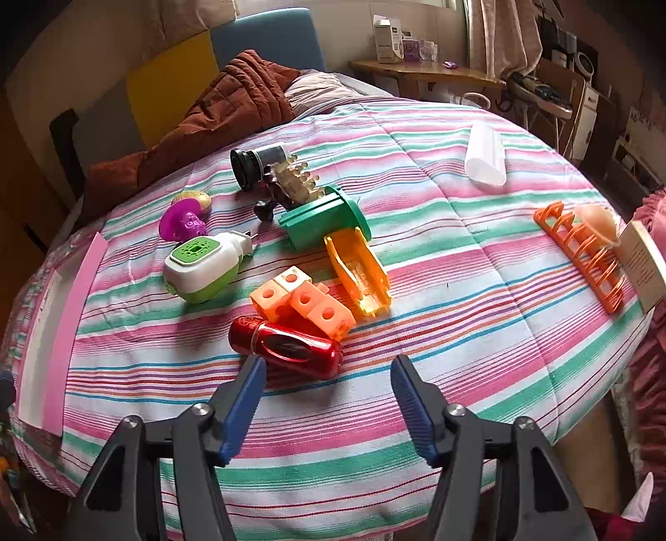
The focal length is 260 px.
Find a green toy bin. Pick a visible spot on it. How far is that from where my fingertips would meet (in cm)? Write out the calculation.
Where the fingertips would meet: at (329, 360), depth: about 12.9 cm
Green toy bin: at (306, 224), depth: about 19.0 cm
Ahead = object depth - fingertip depth = 19.0 - 12.9 = 6.1 cm
Right of the fingertips: about -1.7 cm
Down from the fingertips: about -8.7 cm
Distance = sqrt(ahead^2 + right^2 + down^2) = sqrt(6.1^2 + (-1.7)^2 + (-8.7)^2) = 10.8 cm
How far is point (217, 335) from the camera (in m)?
0.179
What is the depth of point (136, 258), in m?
0.258
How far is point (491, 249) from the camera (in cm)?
18.5
